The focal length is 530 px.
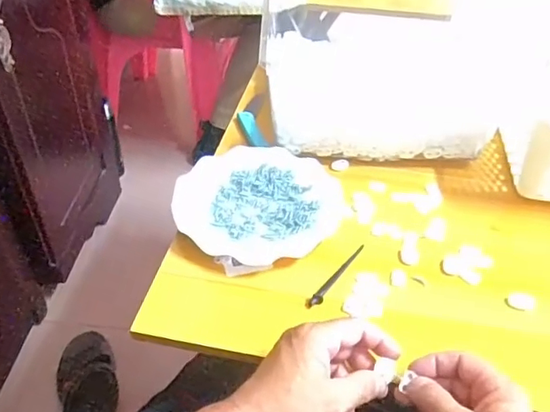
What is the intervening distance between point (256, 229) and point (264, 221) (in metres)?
0.014

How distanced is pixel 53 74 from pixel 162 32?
0.492m

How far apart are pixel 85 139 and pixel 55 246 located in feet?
0.786

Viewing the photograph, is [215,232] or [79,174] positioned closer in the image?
[215,232]

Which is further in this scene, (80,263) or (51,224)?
(80,263)

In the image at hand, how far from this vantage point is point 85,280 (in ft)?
3.633

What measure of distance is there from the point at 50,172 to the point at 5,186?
12.1 centimetres

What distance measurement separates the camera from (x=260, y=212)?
1.952 ft

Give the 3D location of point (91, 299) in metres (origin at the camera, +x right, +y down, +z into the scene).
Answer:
(-0.387, 0.199, 1.105)

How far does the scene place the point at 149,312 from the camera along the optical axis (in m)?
0.494

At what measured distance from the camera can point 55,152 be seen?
981 mm

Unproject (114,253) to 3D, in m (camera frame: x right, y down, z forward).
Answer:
(-0.353, 0.104, 1.149)

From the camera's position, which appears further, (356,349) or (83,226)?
(83,226)

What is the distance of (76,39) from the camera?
1023mm

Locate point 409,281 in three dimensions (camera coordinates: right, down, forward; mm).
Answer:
(135, 76, 534)

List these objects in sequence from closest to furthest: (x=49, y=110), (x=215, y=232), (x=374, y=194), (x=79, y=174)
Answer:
(x=215, y=232) < (x=374, y=194) < (x=49, y=110) < (x=79, y=174)

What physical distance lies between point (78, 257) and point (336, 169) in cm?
68.5

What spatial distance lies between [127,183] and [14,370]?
2.009ft

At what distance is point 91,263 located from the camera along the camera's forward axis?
112.3cm

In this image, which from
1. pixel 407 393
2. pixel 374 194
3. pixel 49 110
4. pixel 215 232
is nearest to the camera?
pixel 407 393

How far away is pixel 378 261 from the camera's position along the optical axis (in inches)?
21.74

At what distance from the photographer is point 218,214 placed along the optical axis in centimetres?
58.6

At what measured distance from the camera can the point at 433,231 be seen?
0.583 m
